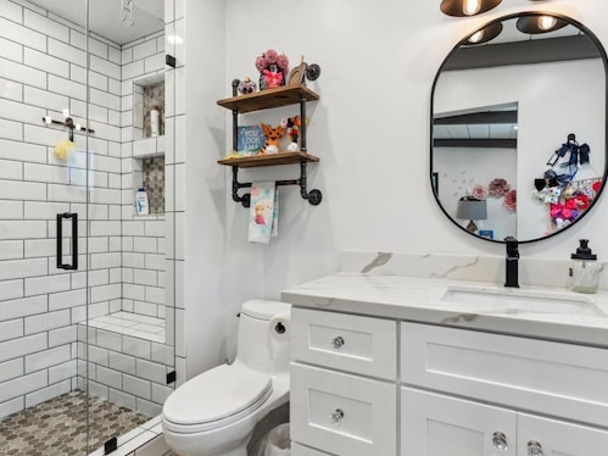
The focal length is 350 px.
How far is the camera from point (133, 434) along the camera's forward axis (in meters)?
1.68

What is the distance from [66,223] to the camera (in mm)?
1852

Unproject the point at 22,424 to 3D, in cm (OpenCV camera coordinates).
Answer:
(-142, 99, 179)

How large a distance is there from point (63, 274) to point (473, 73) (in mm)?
2320

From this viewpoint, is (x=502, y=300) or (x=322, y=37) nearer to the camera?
(x=502, y=300)

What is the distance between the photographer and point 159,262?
2076mm

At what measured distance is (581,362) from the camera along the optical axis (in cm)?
85

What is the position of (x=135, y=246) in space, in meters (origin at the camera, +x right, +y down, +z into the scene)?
(-1.05, 0.12, 2.19)

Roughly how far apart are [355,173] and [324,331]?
0.84m

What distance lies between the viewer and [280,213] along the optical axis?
6.26 feet

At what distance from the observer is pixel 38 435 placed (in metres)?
1.72

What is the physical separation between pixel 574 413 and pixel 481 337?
0.25m

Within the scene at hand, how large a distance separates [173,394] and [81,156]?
1414 millimetres

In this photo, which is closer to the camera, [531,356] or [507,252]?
[531,356]

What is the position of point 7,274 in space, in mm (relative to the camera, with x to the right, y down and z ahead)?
(-1547, 244, 1837)

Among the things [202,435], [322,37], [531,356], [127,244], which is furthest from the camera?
[127,244]

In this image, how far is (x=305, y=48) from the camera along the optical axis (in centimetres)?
182

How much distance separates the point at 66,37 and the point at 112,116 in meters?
0.47

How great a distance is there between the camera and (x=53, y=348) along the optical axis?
199 cm

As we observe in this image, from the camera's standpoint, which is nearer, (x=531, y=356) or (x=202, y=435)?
(x=531, y=356)

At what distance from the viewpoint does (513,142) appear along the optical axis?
1.42 m

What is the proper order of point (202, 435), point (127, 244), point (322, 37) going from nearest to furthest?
point (202, 435), point (322, 37), point (127, 244)

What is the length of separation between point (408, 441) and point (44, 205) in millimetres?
2056
